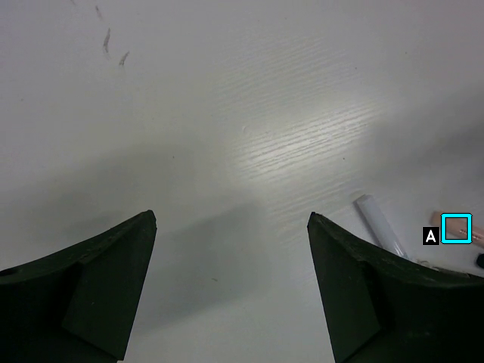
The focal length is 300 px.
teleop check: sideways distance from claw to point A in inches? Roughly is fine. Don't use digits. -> right seven inches
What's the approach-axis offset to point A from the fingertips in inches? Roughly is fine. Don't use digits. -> two inches
